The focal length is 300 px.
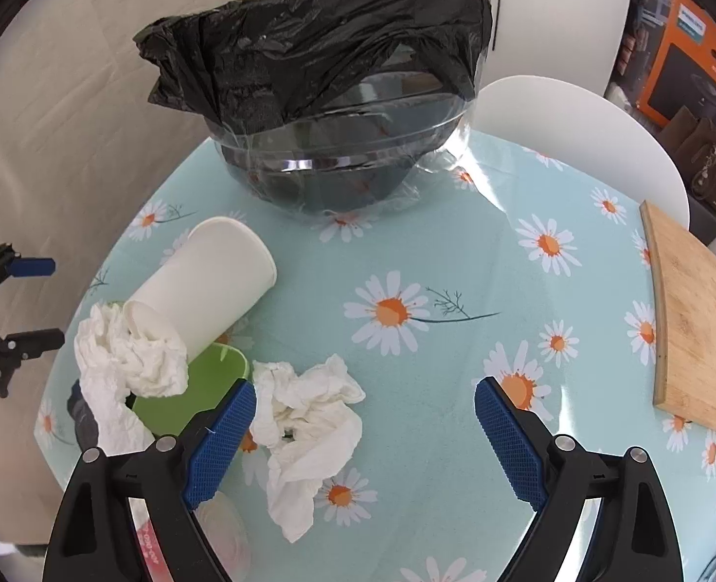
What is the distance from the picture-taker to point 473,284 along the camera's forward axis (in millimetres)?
214

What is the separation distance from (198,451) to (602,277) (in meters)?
0.31

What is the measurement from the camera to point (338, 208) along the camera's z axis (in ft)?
0.72

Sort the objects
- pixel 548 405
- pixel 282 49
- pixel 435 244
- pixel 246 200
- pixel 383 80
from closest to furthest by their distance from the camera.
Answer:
pixel 282 49 → pixel 383 80 → pixel 548 405 → pixel 435 244 → pixel 246 200

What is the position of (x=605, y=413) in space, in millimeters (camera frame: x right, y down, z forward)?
(187, 91, 154)

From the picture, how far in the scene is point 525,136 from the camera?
1.084ft

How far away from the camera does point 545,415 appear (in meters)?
0.16

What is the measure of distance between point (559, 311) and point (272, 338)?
0.22 metres

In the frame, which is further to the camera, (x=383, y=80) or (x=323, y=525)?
(x=323, y=525)

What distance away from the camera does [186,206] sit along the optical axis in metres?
0.29

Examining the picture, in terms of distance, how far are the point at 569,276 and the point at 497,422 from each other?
19.0 centimetres

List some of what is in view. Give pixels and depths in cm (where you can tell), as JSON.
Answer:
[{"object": "big clear round bin", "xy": [332, 137]}, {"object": "bamboo cutting board", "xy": [692, 327]}, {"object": "daisy-print tablecloth", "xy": [411, 250], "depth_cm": 23.3}]

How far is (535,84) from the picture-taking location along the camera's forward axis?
0.956 feet

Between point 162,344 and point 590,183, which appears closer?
point 162,344

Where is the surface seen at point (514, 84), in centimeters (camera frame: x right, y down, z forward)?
(21.6, -29.0, 30.2)

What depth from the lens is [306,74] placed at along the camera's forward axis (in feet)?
0.36

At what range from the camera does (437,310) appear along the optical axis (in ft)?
0.68

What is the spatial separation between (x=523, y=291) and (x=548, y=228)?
81 mm
